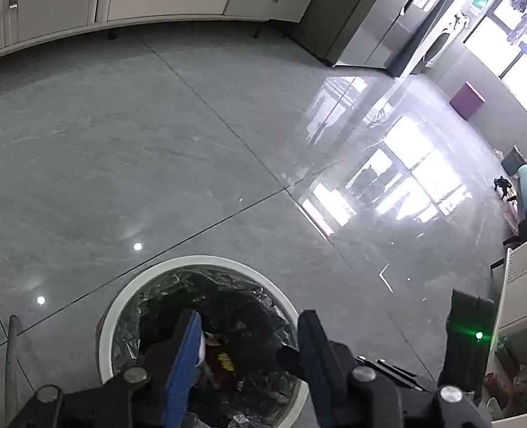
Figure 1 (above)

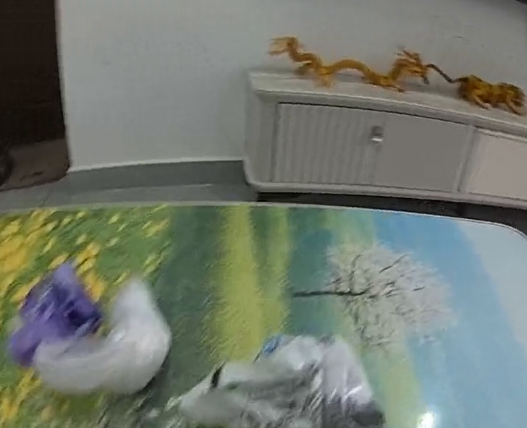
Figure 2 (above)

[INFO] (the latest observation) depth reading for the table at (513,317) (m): 0.292
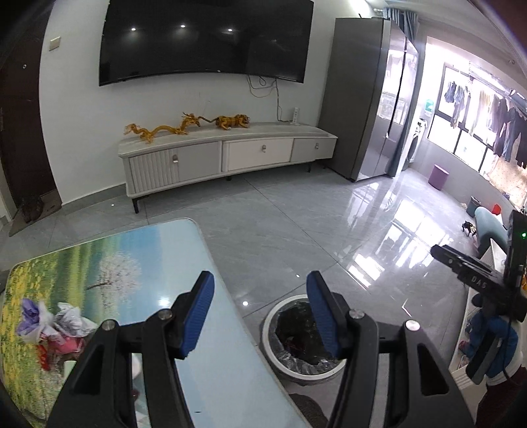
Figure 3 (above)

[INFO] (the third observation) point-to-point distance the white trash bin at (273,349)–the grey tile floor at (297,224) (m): 0.873
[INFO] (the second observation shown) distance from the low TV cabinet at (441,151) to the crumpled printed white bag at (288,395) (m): 1.193
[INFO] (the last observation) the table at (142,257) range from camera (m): 0.329
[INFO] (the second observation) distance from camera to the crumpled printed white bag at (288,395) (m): 0.184
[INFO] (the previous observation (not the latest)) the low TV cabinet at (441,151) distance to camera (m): 1.230
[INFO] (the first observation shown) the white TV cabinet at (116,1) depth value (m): 0.798
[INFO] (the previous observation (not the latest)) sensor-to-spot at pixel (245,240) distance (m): 0.359
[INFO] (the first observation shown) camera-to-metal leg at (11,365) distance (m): 0.295
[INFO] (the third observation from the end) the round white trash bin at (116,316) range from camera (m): 0.280
